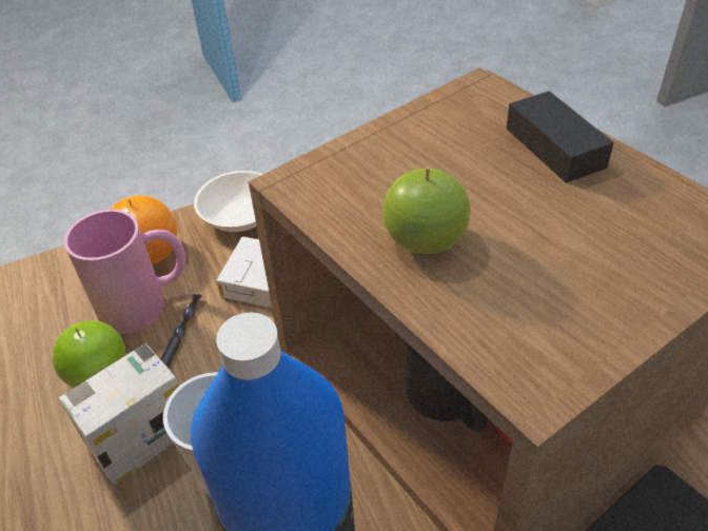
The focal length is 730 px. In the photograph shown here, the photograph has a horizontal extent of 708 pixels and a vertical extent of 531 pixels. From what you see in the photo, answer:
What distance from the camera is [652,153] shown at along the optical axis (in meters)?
2.21

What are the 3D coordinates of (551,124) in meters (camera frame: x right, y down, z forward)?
(0.155, -0.110, 0.575)

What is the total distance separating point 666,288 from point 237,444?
29.8cm

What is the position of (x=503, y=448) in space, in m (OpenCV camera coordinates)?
(0.129, 0.159, 0.636)

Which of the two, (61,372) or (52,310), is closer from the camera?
(61,372)

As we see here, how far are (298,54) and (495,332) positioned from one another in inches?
95.30

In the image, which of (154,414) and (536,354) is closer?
(536,354)

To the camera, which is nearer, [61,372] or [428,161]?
[428,161]

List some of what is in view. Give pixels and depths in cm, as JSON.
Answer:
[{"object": "mug", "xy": [121, 273], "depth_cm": 70.7}, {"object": "block", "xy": [558, 136], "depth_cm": 56.4}, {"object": "bottle", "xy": [271, 437], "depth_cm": 37.2}]

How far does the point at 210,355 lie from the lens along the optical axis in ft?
2.43

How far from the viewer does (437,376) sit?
610mm

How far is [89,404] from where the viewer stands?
0.60 m

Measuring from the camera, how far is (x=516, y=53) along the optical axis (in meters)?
2.64

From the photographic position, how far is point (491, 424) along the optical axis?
2.142 ft

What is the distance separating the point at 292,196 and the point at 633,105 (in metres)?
2.10

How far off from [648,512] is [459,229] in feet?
0.98

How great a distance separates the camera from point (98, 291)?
2.354ft

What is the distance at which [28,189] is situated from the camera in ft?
7.30
